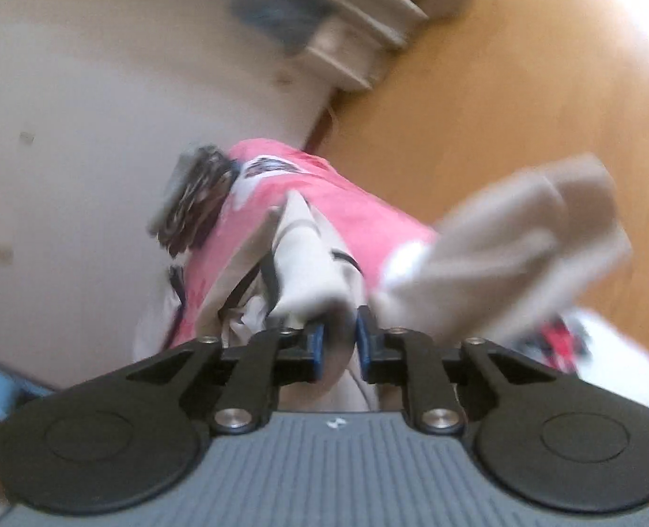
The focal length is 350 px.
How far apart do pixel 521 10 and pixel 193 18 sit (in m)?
1.44

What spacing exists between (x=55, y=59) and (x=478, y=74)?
1.81 meters

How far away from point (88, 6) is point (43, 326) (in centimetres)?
167.5

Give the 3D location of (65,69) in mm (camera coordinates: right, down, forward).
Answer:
(-1201, -848, 1093)

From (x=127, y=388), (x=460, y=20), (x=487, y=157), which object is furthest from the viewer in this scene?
(x=460, y=20)

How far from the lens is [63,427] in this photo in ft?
0.15

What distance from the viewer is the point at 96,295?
1.58m

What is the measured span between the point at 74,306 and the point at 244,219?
58.93 inches

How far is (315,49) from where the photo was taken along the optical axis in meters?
1.36

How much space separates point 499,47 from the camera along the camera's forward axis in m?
0.97

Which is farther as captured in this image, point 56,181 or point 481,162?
point 56,181

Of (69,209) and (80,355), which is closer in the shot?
(69,209)

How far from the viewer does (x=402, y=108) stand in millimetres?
1323

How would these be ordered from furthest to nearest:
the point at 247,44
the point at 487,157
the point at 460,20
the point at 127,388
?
1. the point at 247,44
2. the point at 460,20
3. the point at 487,157
4. the point at 127,388

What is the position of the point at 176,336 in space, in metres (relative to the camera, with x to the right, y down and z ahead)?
(-0.379, 0.192, 0.839)

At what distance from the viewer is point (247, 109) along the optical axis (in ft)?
5.18

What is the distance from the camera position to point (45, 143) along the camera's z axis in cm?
119.0

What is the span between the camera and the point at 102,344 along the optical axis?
5.522ft

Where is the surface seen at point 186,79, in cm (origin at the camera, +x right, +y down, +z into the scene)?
(-65.3, -84.3, 139.3)

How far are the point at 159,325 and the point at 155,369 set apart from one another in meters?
0.90

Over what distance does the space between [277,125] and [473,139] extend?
1041 millimetres

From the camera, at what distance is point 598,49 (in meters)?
0.64
